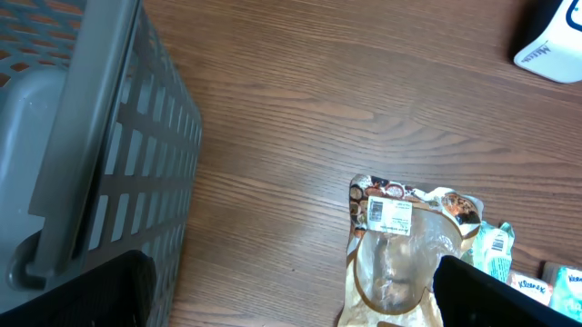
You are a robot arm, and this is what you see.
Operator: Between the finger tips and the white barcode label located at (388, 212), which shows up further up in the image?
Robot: The white barcode label located at (388, 212).
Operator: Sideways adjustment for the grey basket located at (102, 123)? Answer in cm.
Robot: Left: 6.5 centimetres.
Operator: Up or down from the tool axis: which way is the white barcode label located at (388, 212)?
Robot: Down.
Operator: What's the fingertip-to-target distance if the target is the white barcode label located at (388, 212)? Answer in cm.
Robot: Approximately 27.0 centimetres.
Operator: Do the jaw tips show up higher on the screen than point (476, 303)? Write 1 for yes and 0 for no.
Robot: 1.
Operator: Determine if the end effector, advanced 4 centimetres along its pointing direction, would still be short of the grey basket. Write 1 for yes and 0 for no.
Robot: 0
